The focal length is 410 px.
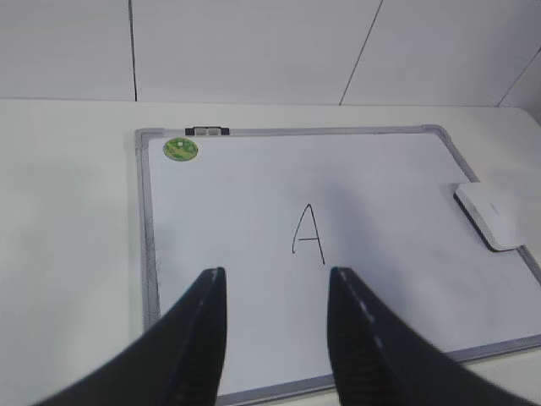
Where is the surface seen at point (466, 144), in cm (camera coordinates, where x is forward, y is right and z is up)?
(84.3, 39.4, 9.1)

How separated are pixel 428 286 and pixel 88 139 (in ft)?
1.869

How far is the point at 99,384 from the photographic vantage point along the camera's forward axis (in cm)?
6.5

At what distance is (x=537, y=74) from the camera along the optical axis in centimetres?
89.6

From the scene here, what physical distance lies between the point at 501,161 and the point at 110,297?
74.8 cm

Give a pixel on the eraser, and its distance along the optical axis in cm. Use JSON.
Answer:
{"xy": [495, 216], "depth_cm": 69.2}

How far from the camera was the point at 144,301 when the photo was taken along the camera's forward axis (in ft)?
1.692

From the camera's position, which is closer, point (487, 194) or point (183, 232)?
point (183, 232)

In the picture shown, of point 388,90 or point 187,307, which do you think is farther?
point 388,90

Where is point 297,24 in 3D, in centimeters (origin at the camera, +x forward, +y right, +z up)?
(69.7, 4.6, 27.4)

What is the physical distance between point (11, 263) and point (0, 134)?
234 millimetres

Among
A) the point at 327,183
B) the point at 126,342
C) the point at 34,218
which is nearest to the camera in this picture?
the point at 126,342

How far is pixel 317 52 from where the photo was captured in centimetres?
74.5

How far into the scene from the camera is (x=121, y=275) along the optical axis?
0.533 metres

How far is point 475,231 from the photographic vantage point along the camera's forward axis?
0.694 m

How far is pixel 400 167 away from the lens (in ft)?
2.498

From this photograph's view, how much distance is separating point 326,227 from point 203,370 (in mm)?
566

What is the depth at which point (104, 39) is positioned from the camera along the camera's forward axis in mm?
650
